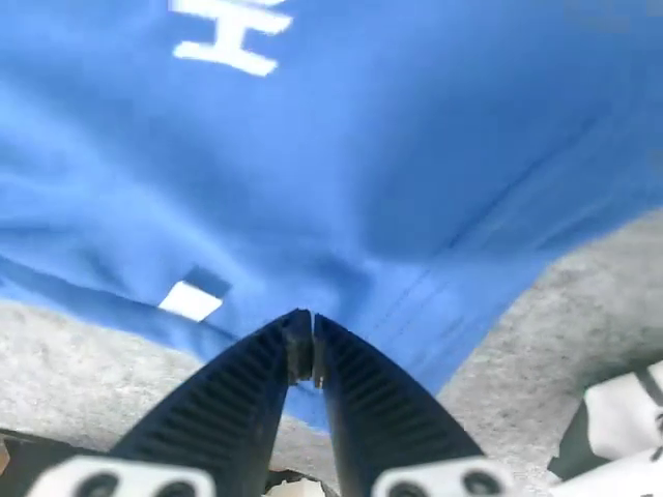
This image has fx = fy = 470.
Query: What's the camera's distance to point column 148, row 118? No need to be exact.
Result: 117 mm
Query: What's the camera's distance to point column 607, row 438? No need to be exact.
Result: 154 mm
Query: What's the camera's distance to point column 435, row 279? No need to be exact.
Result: 144 mm
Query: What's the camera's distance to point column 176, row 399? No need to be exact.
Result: 93 mm
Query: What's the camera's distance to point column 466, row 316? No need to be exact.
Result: 152 mm
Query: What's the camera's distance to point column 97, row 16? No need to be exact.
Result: 101 mm
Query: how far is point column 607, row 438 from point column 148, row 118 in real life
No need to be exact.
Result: 170 mm
